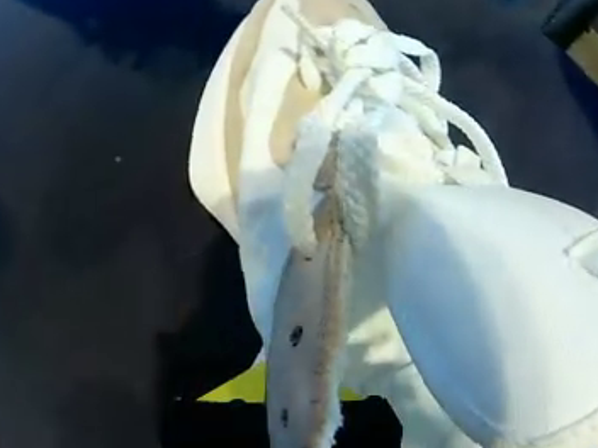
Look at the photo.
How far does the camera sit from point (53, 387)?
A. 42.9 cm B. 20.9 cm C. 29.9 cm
B
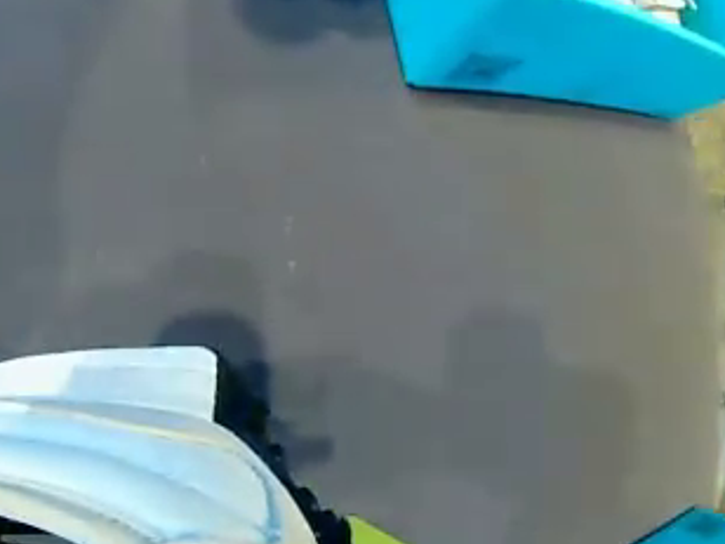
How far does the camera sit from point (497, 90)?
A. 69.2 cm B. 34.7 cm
B
